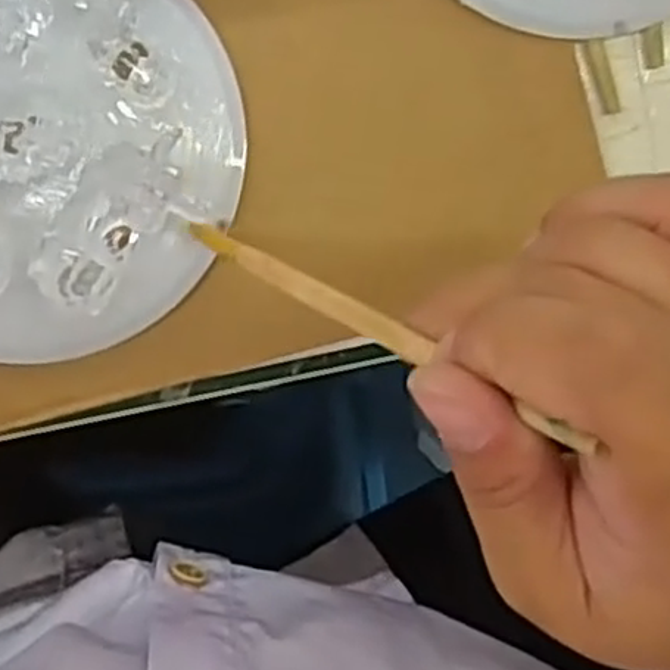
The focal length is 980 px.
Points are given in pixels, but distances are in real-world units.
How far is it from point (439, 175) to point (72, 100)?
117 mm

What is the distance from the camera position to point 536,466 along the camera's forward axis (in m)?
0.19

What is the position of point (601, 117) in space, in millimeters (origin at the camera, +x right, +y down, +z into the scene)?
(86, -71, 315)

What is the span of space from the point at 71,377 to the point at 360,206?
10.6 centimetres

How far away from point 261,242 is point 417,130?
61mm

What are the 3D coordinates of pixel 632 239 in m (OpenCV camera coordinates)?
(0.058, -0.019, 0.192)

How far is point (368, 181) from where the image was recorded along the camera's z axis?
311 millimetres

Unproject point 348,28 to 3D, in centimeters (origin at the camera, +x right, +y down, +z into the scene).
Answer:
(0.4, -9.7, 30.2)

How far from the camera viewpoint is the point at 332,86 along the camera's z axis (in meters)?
0.30

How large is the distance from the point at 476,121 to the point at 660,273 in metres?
0.13

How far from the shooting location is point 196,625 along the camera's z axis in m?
0.28

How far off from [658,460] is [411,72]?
0.580 feet

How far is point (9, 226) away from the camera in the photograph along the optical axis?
284mm

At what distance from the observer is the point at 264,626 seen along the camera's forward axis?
28.9 centimetres

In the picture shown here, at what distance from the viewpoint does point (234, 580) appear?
32.1 centimetres

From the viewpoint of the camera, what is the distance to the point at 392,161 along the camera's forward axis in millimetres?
311

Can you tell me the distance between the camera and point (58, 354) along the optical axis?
30.2cm

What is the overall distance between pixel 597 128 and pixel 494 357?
166 mm
